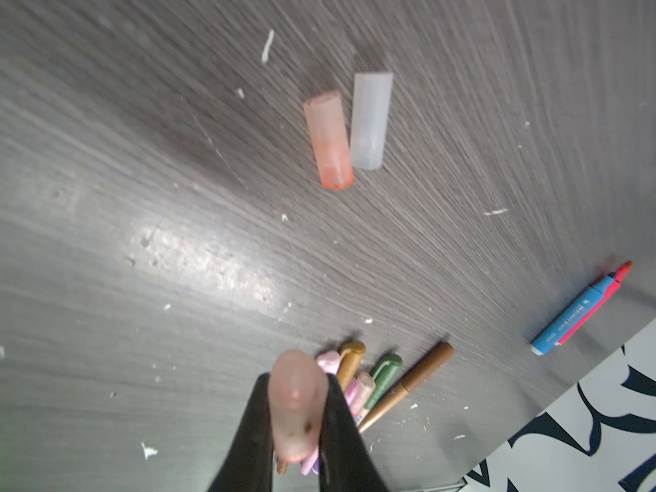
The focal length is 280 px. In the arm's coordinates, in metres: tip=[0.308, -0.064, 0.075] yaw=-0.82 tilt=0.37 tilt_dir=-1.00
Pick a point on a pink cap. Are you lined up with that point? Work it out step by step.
Pink cap: at (292, 408)
Going straight down, the gripper lands at: (291, 391)
Gap right in the image ~ -0.004 m
Gap up in the image ~ 0.016 m (as if seen from straight overhead; perspective puts the point's pixel below the landing spot)
Image right, in the arm's axes = (cos(yaw), sin(yaw)) = (cos(-0.82), sin(-0.82)) = (0.682, -0.731)
Image up, in the arm's axes = (-sin(yaw), cos(yaw)) = (0.731, 0.682)
Move = gap right * image right + gap up * image up = -0.004 * (0.682, -0.731) + 0.016 * (0.731, 0.682) = (0.009, 0.014) m
New position = tip + move = (0.308, -0.064) + (0.009, 0.014) = (0.317, -0.050) m
Length of the move = sqrt(0.009**2 + 0.014**2) = 0.017 m
Lined up (within 0.02 m)? 0.017 < 0.02, so yes
